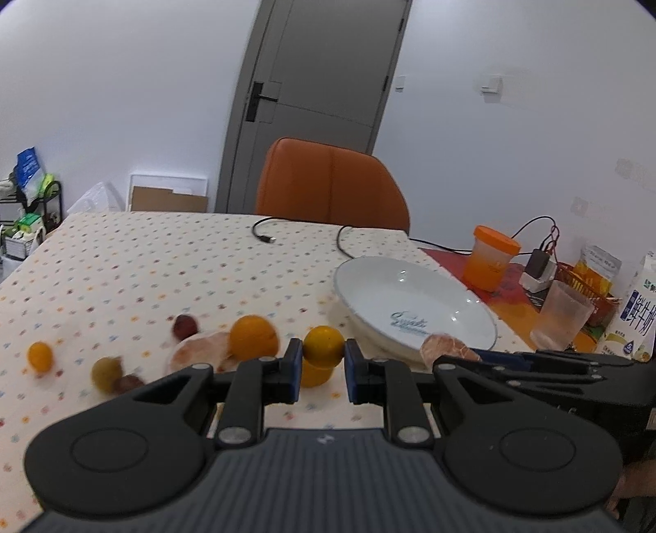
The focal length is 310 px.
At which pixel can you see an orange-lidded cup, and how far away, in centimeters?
[489,257], 51.9 centimeters

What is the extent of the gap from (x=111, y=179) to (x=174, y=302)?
161.1cm

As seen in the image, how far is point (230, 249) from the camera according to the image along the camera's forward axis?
42.7 cm

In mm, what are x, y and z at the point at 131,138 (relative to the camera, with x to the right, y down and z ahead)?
(-1064, -747, 1309)

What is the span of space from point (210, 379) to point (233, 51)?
1.774m

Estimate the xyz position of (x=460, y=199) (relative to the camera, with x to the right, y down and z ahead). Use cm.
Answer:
(57.2, -31.7, 117.9)

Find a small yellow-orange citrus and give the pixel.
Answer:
(322, 348)

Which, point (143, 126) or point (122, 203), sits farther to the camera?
point (122, 203)

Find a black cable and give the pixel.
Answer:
[265, 238]

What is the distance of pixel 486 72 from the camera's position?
95.1cm

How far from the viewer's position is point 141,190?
140.6 cm

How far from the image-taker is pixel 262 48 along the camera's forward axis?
1.300m

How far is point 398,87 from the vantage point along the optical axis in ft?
5.080

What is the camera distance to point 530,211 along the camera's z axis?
85.7 cm

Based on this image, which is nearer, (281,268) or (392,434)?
(392,434)

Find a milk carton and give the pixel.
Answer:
(638, 311)

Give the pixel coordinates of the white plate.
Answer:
(361, 282)

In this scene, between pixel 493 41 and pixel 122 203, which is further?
pixel 122 203

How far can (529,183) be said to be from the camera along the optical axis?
85.0 cm

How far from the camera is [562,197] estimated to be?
73.1cm

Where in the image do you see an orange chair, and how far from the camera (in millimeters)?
(331, 188), 806 millimeters

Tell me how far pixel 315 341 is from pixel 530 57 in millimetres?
1291

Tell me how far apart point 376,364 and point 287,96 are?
173.8cm
